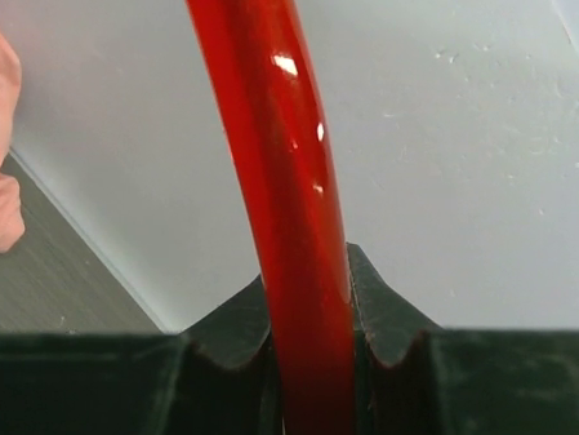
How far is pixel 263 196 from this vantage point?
65 mm

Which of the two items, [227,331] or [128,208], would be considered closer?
[227,331]

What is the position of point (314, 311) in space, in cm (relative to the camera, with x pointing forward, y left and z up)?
(7.1, -0.4, -1.3)

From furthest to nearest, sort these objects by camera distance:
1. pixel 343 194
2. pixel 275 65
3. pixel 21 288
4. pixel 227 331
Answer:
pixel 343 194
pixel 21 288
pixel 227 331
pixel 275 65

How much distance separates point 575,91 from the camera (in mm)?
509

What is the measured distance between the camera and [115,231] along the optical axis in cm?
64.4

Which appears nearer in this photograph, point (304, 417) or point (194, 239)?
point (304, 417)

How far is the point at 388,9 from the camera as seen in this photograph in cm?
50.5

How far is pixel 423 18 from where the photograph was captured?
19.84 inches

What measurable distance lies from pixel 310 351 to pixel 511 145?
0.534 m

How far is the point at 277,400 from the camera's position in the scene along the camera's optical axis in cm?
8.1

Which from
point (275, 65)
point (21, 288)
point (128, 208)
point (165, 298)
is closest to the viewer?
point (275, 65)

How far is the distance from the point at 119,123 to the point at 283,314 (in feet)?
1.854

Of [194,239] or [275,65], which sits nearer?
[275,65]

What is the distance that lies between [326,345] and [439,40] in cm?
50.5

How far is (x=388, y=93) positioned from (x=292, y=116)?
0.502 m

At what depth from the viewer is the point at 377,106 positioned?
544 millimetres

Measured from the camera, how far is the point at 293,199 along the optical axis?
6.5 centimetres

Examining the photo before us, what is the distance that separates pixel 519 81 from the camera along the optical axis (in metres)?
0.514

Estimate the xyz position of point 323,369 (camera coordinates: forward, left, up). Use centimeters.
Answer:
(7.4, -0.5, -2.2)

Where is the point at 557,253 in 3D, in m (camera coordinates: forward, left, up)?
(0.579, -0.318, -0.043)

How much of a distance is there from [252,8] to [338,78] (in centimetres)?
50.0

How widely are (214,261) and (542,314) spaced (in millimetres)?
412
